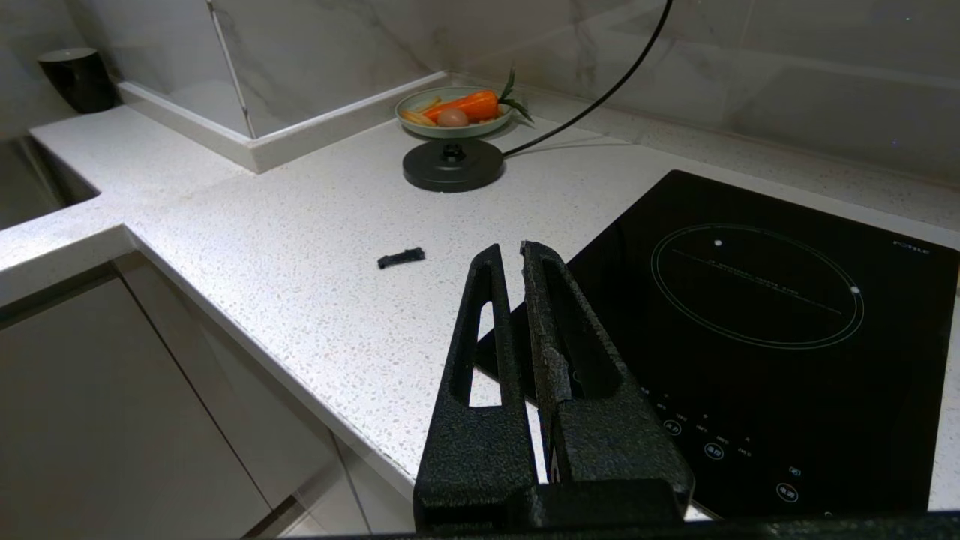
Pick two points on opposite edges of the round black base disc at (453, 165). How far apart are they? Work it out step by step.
True span ≈ 13.6 cm
Endpoints: (403, 165), (502, 165)
Span in pixels = 502 - 403 = 99 px
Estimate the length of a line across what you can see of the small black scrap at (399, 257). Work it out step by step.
True span ≈ 4.9 cm
Endpoints: (378, 263), (423, 252)
Span in pixels = sqrt((423 - 378)^2 + (263 - 252)^2) = 46 px
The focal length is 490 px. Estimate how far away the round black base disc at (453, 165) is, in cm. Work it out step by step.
Distance = focal length * true span / span in pixels = 490 * 13.6 / 99 = 67.3 cm
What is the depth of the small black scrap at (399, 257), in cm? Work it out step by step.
Distance = focal length * true span / span in pixels = 490 * 4.9 / 46 = 52.2 cm
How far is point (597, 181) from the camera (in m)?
0.641
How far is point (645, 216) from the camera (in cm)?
56.5
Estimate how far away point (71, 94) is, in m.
0.867
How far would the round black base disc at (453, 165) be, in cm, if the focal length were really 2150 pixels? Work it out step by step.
Distance = focal length * true span / span in pixels = 2150 * 13.6 / 99 = 295.4 cm
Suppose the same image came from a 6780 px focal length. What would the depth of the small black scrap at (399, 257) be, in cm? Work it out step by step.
Distance = focal length * true span / span in pixels = 6780 * 4.9 / 46 = 722.2 cm
